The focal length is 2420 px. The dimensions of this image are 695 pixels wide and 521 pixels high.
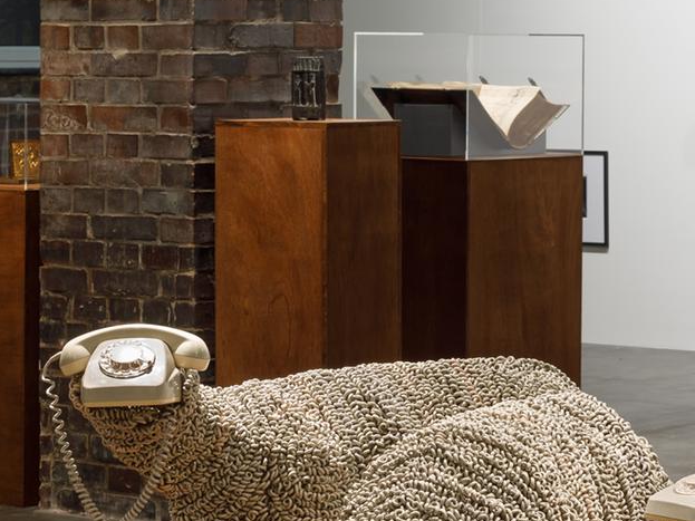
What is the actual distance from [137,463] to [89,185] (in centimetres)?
324

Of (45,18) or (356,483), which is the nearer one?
(356,483)

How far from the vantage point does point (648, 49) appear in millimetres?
10995

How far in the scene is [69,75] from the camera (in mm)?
6874

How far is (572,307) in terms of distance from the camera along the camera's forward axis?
687cm

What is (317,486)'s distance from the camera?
147 inches

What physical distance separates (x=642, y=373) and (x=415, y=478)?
703 centimetres

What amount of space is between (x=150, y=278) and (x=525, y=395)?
289 centimetres

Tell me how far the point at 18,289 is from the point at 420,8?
5.06m

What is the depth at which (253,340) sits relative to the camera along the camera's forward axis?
6216 millimetres

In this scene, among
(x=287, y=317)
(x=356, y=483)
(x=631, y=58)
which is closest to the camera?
(x=356, y=483)

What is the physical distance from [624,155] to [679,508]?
7.96 m

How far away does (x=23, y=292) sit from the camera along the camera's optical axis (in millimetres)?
7163

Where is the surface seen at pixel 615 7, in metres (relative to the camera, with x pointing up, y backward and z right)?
(1.17, -11.11, 1.23)

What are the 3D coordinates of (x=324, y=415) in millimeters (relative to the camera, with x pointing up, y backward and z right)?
(-245, -3831, -37)

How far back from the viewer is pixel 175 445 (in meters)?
3.66

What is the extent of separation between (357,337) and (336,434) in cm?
238

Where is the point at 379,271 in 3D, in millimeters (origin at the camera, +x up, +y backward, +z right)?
(-29, -6232, 83)

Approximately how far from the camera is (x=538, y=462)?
325 cm

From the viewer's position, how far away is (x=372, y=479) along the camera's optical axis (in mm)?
3215

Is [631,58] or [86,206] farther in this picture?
[631,58]

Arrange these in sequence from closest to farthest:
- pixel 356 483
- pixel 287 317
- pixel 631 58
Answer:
pixel 356 483, pixel 287 317, pixel 631 58
